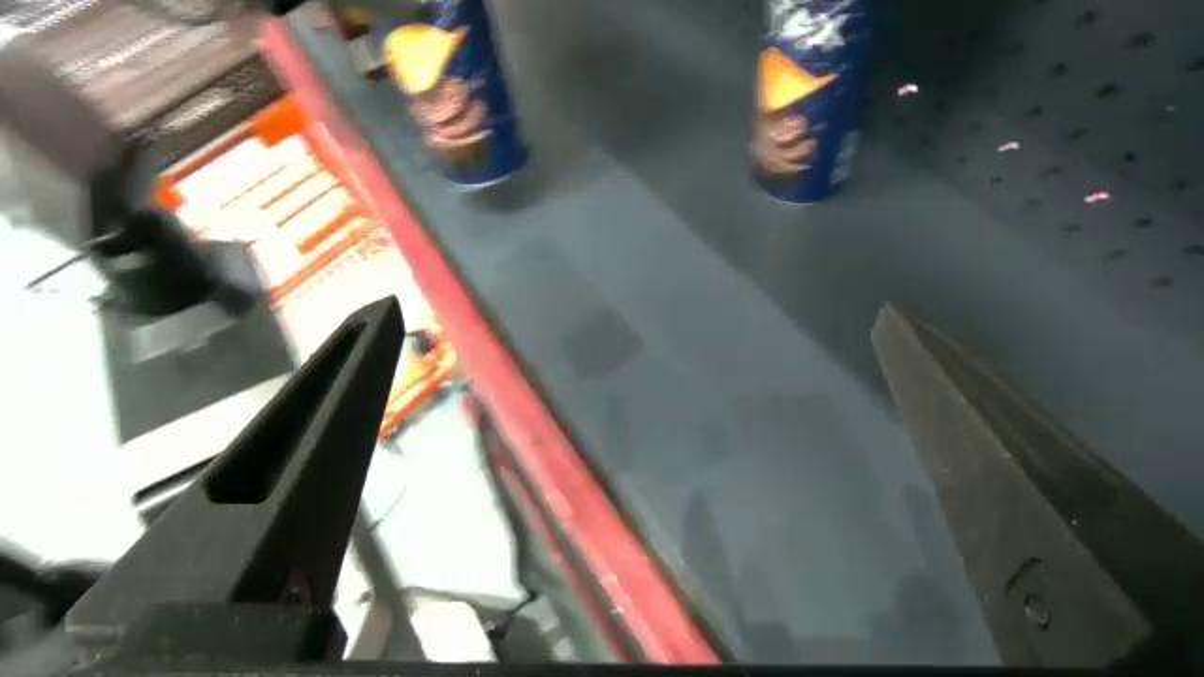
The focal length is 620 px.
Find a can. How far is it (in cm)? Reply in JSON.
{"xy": [813, 68], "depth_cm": 31.0}
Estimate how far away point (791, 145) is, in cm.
35.4
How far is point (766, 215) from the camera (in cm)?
39.6
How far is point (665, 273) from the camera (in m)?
0.382
